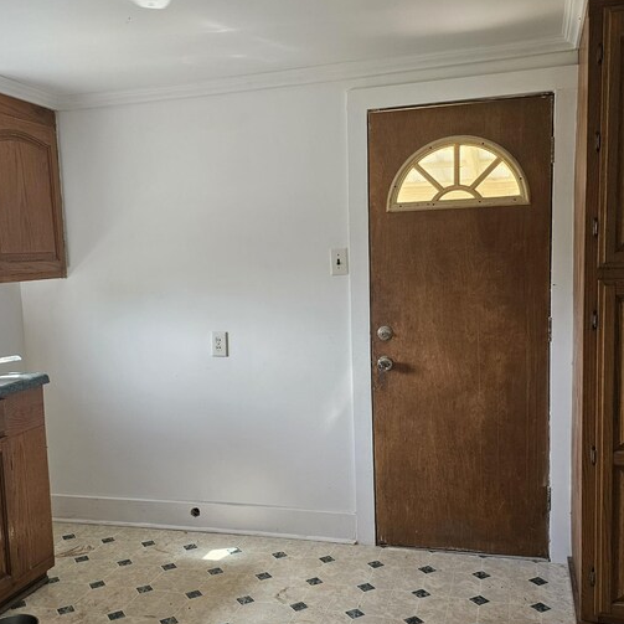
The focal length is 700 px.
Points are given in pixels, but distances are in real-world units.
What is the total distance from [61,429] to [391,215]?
208cm

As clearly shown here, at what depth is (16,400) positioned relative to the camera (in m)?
2.77

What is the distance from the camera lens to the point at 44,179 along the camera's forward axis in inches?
135

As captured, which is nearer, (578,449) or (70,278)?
(578,449)

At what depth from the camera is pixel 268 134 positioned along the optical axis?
10.9 ft

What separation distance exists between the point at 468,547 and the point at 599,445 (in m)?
1.02

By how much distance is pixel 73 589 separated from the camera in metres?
2.88

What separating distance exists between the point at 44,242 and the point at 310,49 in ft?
5.18

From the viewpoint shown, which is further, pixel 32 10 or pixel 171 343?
pixel 171 343

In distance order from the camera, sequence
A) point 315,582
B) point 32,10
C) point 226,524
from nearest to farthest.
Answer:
point 32,10 < point 315,582 < point 226,524

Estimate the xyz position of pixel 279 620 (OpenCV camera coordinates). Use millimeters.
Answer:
(-122, 1168, 2609)

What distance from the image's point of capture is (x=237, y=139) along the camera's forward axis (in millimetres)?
3347

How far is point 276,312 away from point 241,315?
18cm

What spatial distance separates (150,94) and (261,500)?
205 cm

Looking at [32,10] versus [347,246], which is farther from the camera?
[347,246]

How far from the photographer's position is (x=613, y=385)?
2405 mm

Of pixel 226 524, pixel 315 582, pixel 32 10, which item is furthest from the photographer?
pixel 226 524

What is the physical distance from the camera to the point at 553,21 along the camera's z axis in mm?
2703

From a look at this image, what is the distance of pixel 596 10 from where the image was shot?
2.34 meters

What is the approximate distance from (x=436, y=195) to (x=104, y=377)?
6.26ft

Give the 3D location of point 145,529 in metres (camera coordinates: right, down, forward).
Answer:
(-0.86, 1.13, 3.58)

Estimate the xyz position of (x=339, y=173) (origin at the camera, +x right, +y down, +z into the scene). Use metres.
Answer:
(0.12, -0.63, 3.23)

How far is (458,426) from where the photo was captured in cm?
315
